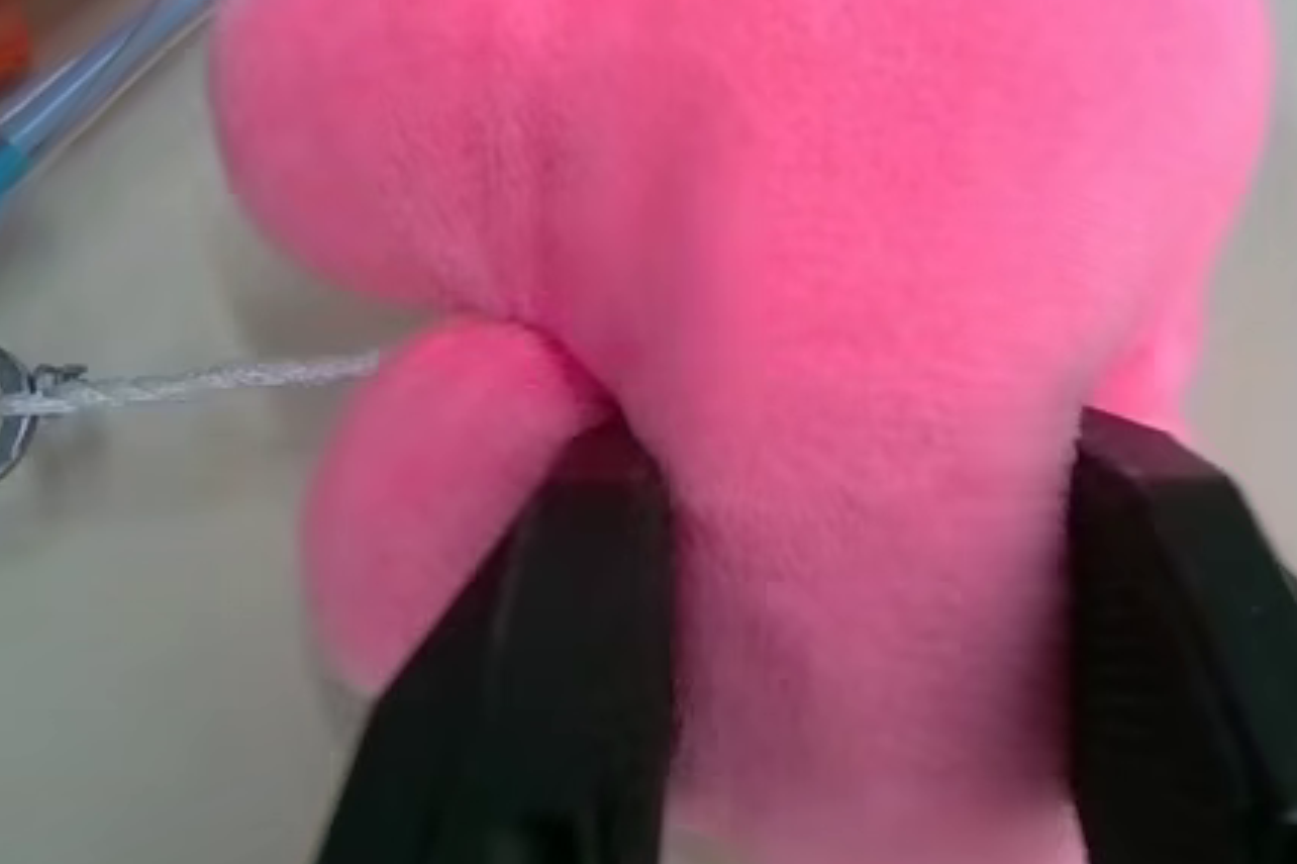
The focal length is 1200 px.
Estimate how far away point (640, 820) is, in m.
0.067
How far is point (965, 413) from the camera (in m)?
0.076
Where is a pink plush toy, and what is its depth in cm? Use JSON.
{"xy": [804, 119], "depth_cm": 8.0}
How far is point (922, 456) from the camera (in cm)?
7.5
